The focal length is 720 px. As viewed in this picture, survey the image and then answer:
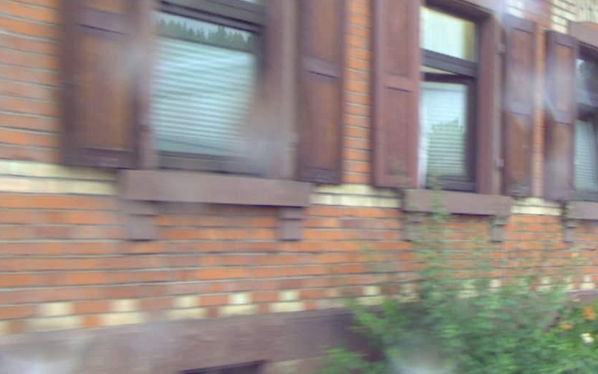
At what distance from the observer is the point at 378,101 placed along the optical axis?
5.30 metres

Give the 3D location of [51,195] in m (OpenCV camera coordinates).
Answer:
(-1.30, 0.05, 3.87)

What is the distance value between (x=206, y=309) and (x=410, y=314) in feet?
5.55

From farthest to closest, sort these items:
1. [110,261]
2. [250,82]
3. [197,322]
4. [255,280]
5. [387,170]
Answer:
[387,170], [250,82], [255,280], [197,322], [110,261]

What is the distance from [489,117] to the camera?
627 centimetres

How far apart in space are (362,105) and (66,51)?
217cm

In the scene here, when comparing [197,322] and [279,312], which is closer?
[197,322]

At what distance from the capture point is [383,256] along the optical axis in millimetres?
5205

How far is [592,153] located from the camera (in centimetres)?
776

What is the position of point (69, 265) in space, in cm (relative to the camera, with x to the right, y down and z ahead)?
(-122, 41, 390)

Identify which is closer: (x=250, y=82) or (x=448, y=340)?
(x=448, y=340)

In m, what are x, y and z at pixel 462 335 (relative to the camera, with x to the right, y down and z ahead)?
(1.08, 0.94, 4.65)

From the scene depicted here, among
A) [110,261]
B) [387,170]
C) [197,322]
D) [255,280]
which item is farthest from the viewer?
[387,170]

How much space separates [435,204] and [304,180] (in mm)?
1259

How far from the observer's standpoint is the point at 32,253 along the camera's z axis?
149 inches

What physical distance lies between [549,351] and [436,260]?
0.97 m

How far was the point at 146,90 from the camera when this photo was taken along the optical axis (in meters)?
4.17

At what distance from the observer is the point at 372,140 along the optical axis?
532cm

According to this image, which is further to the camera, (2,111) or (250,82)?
(250,82)

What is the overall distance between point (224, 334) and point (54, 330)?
1017 millimetres

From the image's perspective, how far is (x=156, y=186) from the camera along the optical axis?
4.13 m

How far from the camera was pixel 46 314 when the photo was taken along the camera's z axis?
3.81m

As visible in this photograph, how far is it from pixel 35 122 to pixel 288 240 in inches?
68.9
